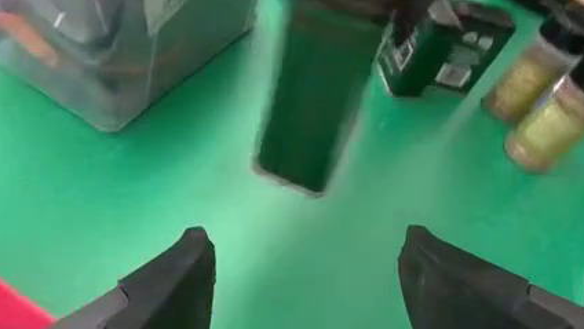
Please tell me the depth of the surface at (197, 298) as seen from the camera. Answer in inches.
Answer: 3.3 inches
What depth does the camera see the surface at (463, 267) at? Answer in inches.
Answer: 3.2 inches
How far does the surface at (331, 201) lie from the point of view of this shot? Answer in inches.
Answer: 13.2 inches
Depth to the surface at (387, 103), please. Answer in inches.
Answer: 16.9 inches
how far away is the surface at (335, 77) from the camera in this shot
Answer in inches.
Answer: 5.2 inches
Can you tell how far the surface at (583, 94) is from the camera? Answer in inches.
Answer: 14.2 inches
